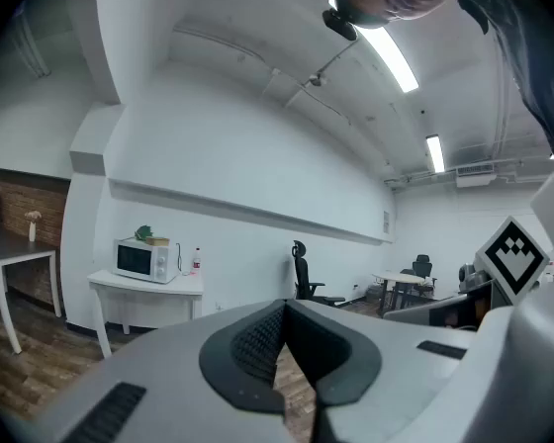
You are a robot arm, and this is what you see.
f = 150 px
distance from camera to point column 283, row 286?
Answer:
74.6 inches
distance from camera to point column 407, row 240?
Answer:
131.7 inches
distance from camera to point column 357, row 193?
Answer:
105.5 inches
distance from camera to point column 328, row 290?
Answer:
91.2 inches
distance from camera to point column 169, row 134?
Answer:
46.9 inches
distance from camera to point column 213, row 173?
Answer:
55.3 inches
